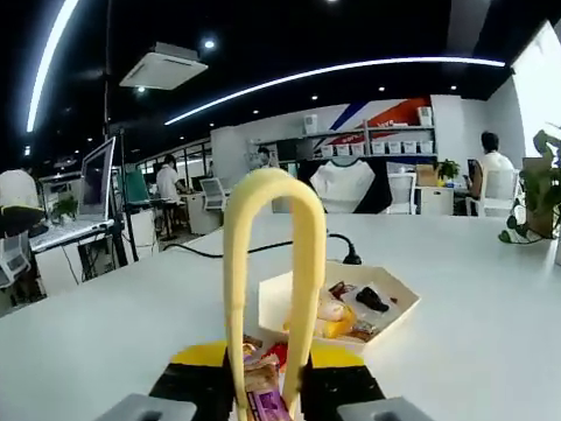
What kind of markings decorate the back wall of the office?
Red and blue diagonal stripes
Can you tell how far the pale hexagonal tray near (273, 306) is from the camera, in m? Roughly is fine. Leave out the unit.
0.3
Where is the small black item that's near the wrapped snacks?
It is in the pale tray on the white table.
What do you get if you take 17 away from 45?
28
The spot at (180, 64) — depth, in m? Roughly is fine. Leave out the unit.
2.5
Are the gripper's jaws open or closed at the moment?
Closed on something
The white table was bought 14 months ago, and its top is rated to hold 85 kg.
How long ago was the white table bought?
The white table was bought 14 months ago.
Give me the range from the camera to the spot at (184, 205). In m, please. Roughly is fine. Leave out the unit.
4.5
